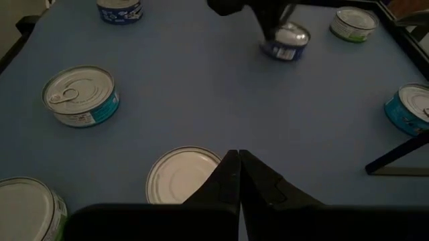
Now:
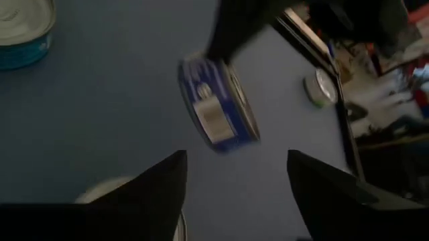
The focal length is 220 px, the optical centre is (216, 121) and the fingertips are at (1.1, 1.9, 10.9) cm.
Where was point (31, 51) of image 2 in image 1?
[110, 105]
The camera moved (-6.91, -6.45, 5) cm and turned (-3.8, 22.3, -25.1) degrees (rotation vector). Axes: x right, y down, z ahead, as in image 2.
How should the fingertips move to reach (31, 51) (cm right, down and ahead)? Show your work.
In image 1: (110, 105)
Lens distortion: small
Corrected for the turn = (110, 105) rotated by (3.8, -22.3, 25.1) degrees = (2, 1)
Shift in y = 1 - 51 = -50 px
Pixels from centre = 1 - 121 = -120 px
Depth = (focal length · move down - pixels from centre · move ahead) / shift = (220 · (-6.45) - (-120) · 5) / (-50) = (-1419 - (-600)) / (-50) = -819 / (-50) = 16.4 cm
Right of the camera ≈ -14.0 cm
Down from the camera ≈ -5.3 cm
From the fingertips = (right, down, depth) - fingertips = (-14.0, -5.3, 16.4) - (1.1, 1.9, 10.9) = (-15.1, -7.2, 5.5) cm
Is that point where the fingertips would close? no
